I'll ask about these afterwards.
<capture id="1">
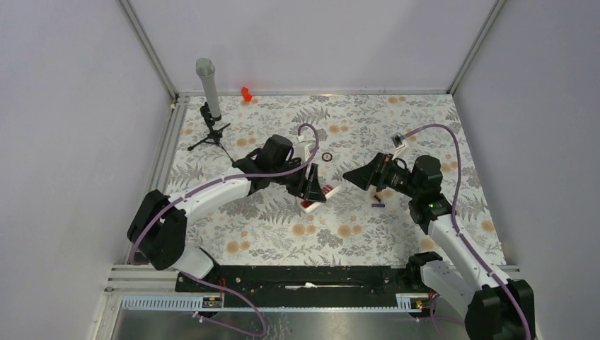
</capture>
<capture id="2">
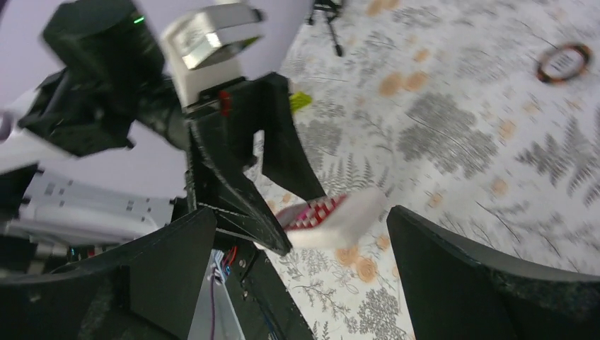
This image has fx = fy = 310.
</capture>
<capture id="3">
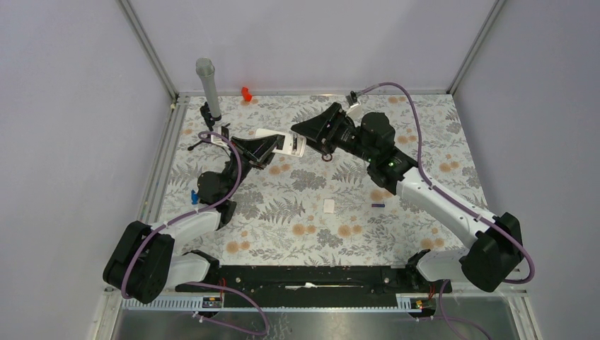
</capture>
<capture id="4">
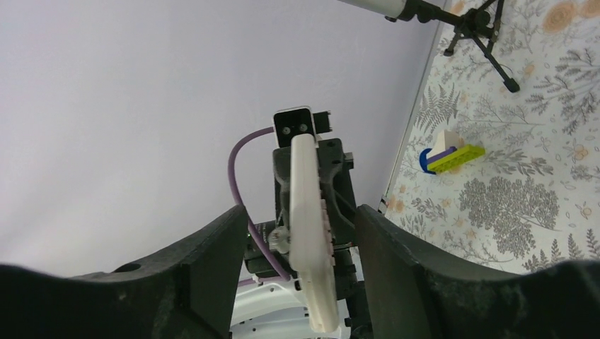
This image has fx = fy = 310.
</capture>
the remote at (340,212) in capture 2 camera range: 21.0 centimeters
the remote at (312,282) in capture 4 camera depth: 13.0 centimeters
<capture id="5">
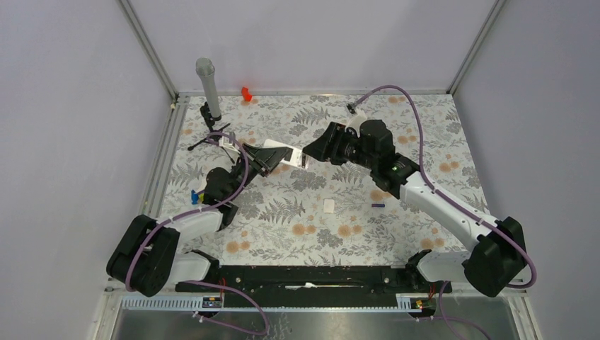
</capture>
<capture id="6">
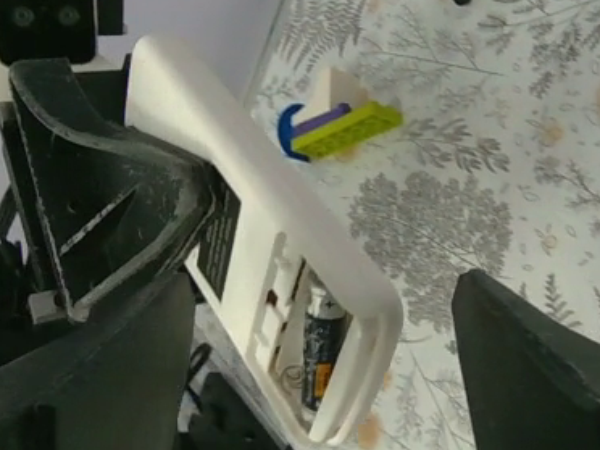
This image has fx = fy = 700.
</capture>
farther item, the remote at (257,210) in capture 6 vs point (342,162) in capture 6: point (342,162) in capture 6
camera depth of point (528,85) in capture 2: 29.1 centimeters
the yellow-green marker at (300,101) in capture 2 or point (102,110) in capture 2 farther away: the yellow-green marker at (300,101) in capture 2
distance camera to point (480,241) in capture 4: 45.2 centimeters
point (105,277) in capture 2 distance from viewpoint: 6.8 centimeters
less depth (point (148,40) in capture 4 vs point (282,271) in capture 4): point (282,271) in capture 4
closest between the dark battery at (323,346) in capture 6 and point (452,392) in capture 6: the dark battery at (323,346) in capture 6
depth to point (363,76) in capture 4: 71.0 centimeters
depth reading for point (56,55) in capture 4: 57.1 centimeters
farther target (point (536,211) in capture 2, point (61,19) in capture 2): point (536,211) in capture 2
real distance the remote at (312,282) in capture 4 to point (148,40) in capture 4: 63.7 centimeters
